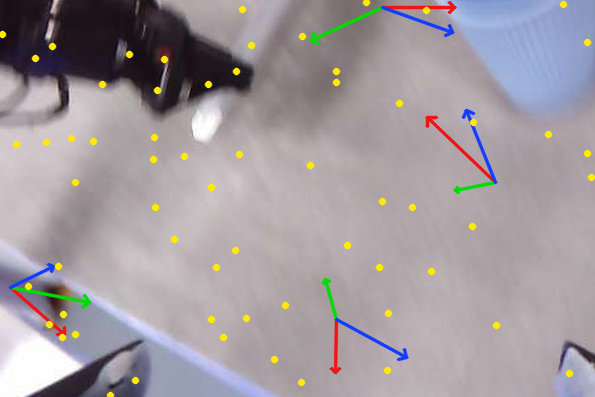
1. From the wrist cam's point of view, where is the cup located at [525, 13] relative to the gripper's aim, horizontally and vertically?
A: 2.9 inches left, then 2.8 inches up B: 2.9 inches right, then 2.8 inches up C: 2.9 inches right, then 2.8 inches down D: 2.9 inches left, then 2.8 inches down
B
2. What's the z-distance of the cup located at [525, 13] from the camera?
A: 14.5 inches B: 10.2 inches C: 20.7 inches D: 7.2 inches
B
